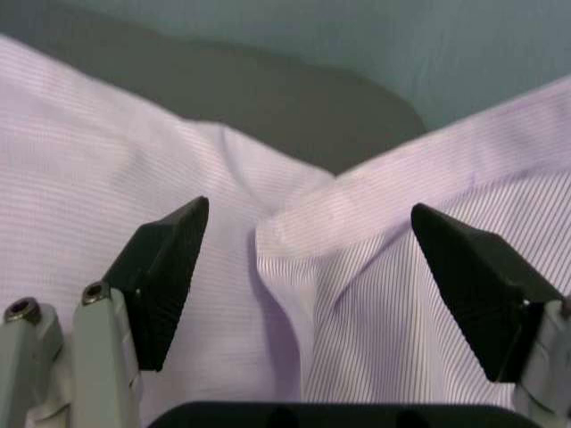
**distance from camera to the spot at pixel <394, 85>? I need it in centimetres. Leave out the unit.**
57.5

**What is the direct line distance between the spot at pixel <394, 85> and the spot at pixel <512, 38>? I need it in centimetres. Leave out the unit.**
18.7

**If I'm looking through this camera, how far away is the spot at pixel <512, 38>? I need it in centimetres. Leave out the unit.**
44.3

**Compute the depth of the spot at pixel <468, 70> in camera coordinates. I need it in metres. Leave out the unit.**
0.494

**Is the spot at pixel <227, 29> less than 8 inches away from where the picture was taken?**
no

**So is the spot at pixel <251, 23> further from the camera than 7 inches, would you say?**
yes

